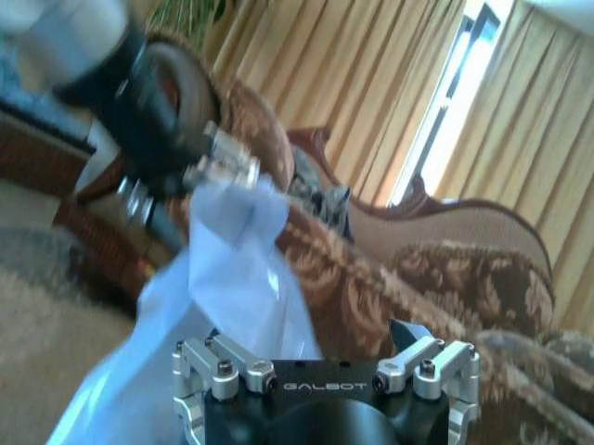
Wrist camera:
(1) Would you say pixel (479, 260) or pixel (553, 143) is farther from the camera?
Solution: pixel (553, 143)
(2) Give the depth of pixel (213, 42) relative to the camera. Measure in m. Digits only.
Solution: 2.55
(3) Calculate the distance from pixel (213, 42) to pixel (553, 143). Measure in m. Digits only.
Solution: 2.73
(4) Depth to pixel (567, 85), please. Measure in m. Digits only.
Solution: 2.23
(5) what is distance between pixel (510, 305) and pixel (567, 85)
Measure in m. Digits only.
Solution: 1.75
(6) what is distance of pixel (510, 305) to the camera
Measure in m. Digits only.
Solution: 1.31
